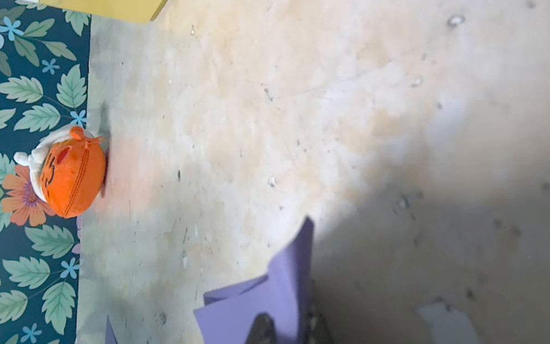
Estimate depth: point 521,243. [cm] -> 7.1
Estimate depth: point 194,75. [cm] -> 21.0
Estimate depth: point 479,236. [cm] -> 7.7
